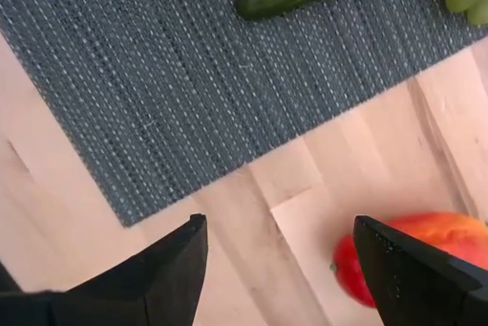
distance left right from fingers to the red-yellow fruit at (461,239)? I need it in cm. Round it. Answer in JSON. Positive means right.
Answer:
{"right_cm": 12}
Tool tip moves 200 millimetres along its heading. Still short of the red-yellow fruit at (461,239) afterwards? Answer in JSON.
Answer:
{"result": false}
